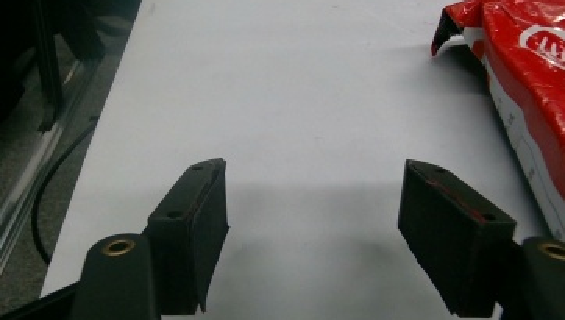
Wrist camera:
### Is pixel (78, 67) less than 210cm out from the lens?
yes

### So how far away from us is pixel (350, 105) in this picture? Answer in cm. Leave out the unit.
15.5

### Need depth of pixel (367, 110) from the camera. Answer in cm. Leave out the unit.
15.3

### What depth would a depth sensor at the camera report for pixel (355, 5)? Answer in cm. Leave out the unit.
20.1

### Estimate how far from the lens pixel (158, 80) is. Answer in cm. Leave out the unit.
17.3

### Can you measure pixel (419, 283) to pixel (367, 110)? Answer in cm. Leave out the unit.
7.7

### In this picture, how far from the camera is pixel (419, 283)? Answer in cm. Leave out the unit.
10.8

